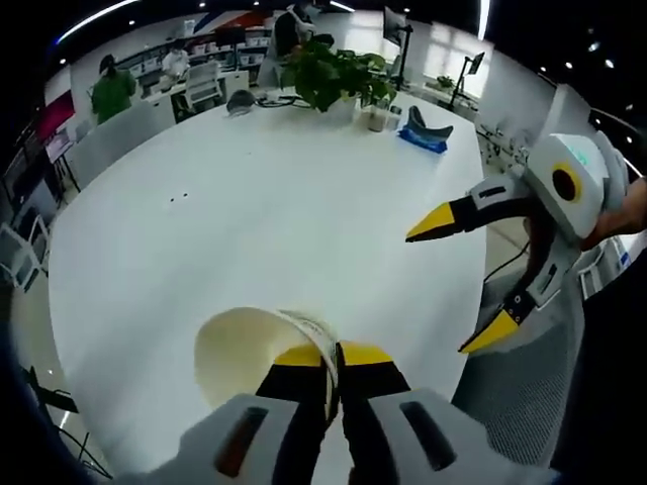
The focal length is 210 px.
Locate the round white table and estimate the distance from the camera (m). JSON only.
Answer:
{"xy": [253, 222], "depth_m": 0.350}

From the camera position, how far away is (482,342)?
0.12 m

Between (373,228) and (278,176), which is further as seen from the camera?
(278,176)

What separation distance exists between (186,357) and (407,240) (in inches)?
11.78

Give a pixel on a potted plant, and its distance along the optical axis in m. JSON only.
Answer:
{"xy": [330, 75], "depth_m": 0.488}

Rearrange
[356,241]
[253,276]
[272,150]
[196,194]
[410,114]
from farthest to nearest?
[410,114], [272,150], [196,194], [356,241], [253,276]

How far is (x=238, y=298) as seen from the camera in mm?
266

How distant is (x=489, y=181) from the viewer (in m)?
0.14

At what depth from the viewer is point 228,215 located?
0.36 metres

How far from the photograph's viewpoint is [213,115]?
704 millimetres

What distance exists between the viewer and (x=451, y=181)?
52.2 centimetres

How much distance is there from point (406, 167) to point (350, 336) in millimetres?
464

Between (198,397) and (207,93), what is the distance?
299.8 centimetres

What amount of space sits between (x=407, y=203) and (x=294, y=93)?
0.94m

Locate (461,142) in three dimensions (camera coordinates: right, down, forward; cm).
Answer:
(62.7, -47.2, 78.9)

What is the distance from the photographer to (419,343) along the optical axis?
25.1 cm

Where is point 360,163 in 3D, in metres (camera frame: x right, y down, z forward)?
(0.079, -0.199, 0.507)

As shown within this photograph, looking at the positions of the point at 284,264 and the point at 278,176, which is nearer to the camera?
the point at 284,264

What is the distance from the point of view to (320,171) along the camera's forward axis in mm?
464

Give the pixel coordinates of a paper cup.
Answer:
(259, 350)
